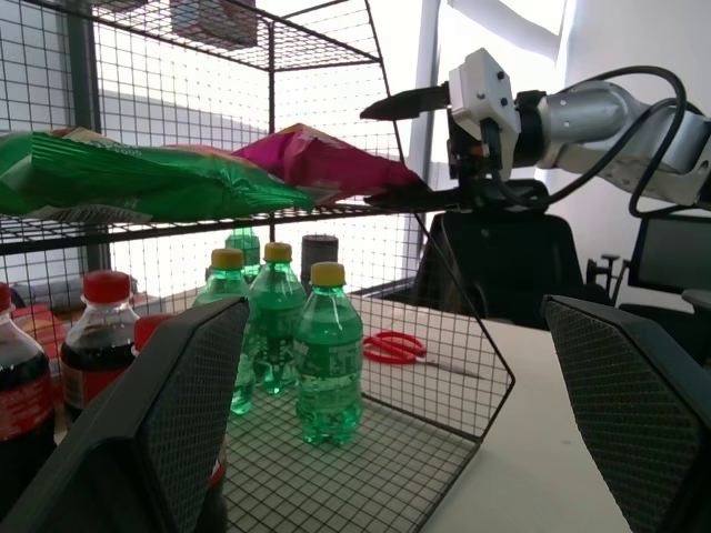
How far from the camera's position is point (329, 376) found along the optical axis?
0.358 metres

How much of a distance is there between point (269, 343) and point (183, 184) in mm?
267

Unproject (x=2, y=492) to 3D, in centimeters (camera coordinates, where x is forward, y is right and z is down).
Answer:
(26.3, -21.6, 13.5)

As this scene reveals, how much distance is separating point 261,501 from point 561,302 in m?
0.292

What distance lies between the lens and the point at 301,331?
362 mm

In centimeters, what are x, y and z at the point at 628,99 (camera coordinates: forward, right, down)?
(33.4, 21.2, -13.5)

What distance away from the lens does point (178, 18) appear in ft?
1.189

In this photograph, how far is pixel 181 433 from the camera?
67 millimetres

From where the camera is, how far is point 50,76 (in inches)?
31.52

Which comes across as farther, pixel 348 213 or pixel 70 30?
pixel 70 30

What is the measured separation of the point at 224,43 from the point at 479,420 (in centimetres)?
44.6

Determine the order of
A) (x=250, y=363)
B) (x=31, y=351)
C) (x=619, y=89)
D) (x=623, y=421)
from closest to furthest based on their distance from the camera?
(x=623, y=421) < (x=31, y=351) < (x=619, y=89) < (x=250, y=363)

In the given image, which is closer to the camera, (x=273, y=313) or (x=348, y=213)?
(x=348, y=213)

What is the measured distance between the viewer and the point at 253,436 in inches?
15.31

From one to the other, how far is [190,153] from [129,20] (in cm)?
24.0

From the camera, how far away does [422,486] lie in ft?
1.109

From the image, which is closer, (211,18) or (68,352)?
(68,352)

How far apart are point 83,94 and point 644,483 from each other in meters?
1.031

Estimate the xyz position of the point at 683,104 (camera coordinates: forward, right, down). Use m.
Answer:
(0.320, 0.245, -0.125)

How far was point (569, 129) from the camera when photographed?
1.080 ft

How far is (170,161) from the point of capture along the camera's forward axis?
0.184m

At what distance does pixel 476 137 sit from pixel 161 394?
0.295 meters

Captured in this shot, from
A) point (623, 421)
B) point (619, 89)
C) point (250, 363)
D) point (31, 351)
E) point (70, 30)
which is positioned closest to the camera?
point (623, 421)
